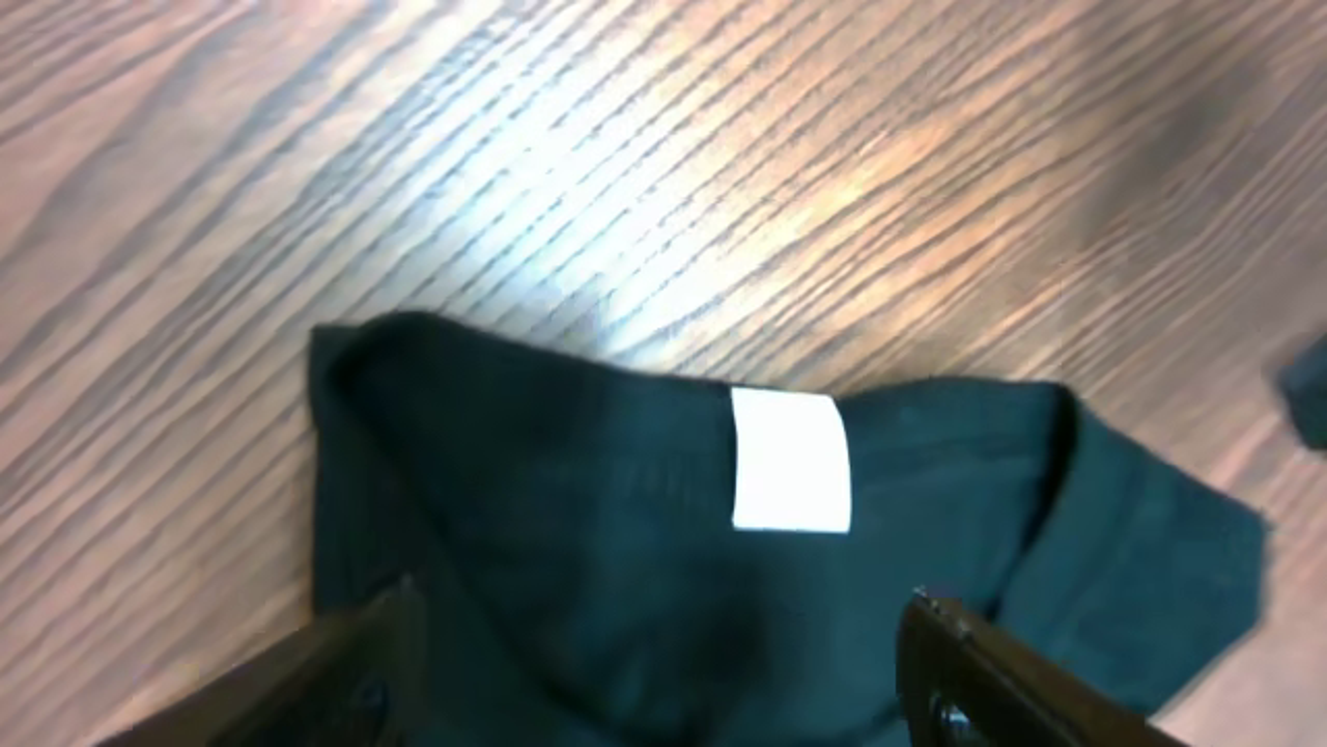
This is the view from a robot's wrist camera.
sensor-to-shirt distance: 0.177 m
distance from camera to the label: 0.184 m
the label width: 0.031 m
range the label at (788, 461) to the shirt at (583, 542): 0.059 m
